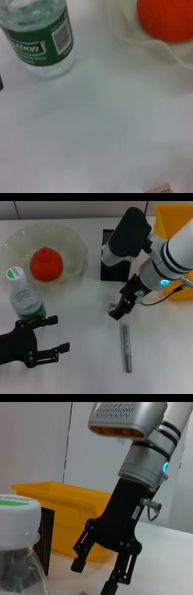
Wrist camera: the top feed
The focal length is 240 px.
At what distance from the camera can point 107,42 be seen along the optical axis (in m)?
0.28

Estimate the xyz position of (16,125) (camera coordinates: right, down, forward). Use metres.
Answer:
(-0.078, 0.028, 0.243)

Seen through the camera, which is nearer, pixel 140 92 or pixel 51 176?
pixel 51 176

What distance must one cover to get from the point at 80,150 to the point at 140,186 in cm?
6.4

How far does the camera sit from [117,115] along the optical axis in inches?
9.64

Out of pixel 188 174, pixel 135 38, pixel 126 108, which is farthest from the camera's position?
pixel 135 38

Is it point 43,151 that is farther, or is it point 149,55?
point 149,55

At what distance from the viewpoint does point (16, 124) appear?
244mm

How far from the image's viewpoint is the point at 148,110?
247mm

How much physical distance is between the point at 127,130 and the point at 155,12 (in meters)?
0.12

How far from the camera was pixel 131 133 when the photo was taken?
23.7 centimetres

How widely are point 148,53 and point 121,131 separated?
97mm

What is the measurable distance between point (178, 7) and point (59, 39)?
120 millimetres

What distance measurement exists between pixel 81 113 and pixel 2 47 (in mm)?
121

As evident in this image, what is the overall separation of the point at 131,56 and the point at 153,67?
2.7 centimetres

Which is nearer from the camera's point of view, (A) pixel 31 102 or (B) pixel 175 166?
(B) pixel 175 166

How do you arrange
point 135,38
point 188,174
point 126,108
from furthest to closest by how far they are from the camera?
point 135,38 > point 126,108 > point 188,174

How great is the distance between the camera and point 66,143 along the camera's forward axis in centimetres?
23.5

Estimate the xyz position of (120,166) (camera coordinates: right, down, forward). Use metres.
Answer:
(0.022, 0.064, 0.224)

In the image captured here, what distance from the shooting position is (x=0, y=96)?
0.842 ft

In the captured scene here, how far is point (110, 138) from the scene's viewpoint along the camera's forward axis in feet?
0.77

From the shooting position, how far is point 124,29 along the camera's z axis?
288 mm

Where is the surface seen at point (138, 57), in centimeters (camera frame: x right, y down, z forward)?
(4.7, -4.4, 27.3)
